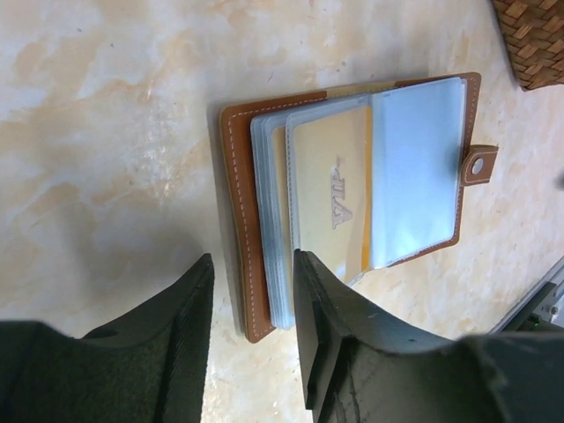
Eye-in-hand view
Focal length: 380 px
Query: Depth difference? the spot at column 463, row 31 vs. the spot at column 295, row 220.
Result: 3.3 inches
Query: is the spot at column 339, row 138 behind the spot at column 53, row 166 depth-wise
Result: Yes
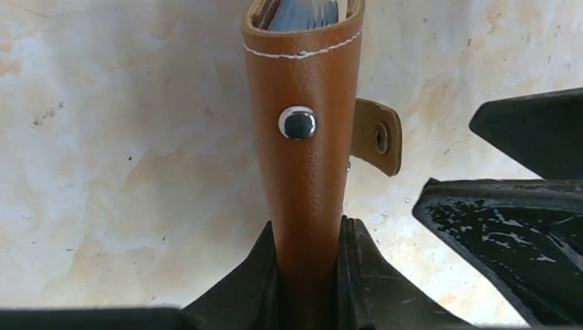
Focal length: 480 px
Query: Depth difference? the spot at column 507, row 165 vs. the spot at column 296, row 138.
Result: 6.0 inches
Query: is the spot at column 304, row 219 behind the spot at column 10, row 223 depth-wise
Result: No
